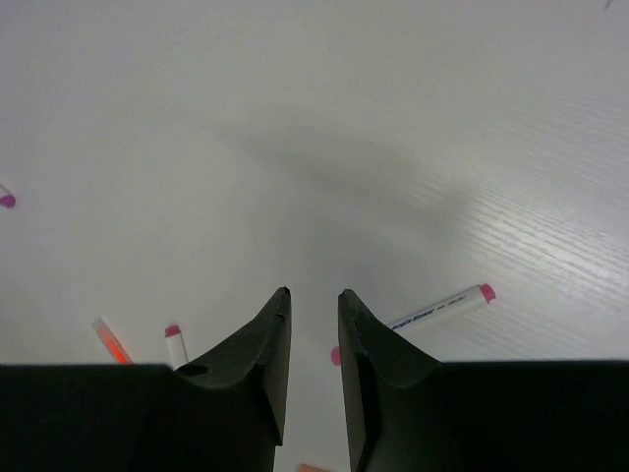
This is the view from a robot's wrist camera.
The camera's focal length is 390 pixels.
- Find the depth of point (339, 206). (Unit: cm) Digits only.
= 28.3
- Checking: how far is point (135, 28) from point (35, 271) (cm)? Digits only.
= 25.5
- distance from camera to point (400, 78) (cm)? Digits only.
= 26.4
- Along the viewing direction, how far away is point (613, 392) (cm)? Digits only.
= 3.3
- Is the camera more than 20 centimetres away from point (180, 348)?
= yes
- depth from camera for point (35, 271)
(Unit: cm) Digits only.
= 38.4
